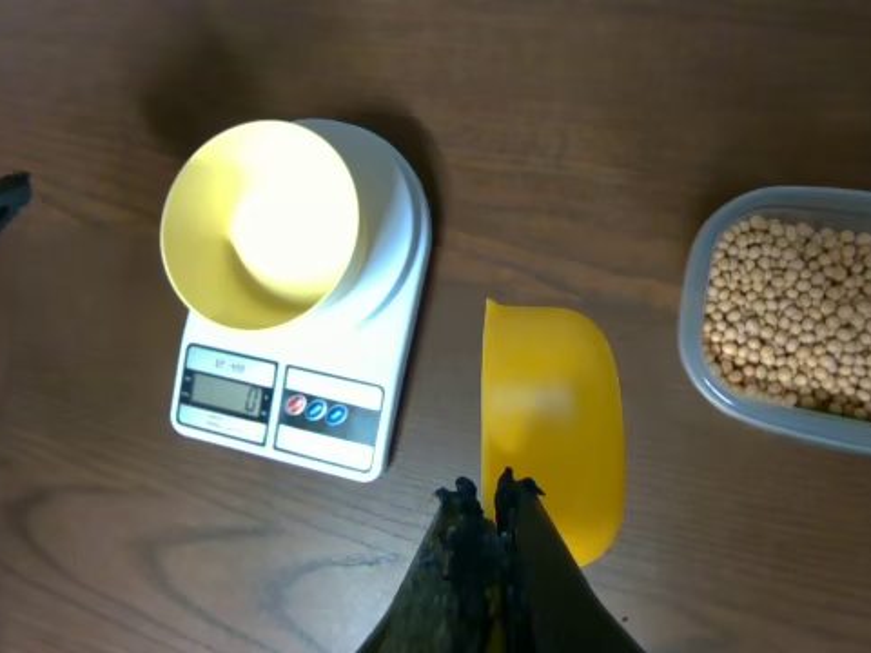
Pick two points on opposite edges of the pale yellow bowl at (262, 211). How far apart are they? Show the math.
True size: about 11.6 cm
Edge pixels: (260, 122), (260, 329)
Size in the image = 329 - 122 = 207 px
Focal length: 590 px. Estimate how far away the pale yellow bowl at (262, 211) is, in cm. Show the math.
Distance = focal length * true size / size in the image = 590 * 11.6 / 207 = 33.1 cm
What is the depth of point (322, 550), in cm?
38.1
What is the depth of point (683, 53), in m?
0.375
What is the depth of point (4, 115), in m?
0.468
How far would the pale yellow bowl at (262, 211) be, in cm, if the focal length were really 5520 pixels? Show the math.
Distance = focal length * true size / size in the image = 5520 * 11.6 / 207 = 309.3 cm
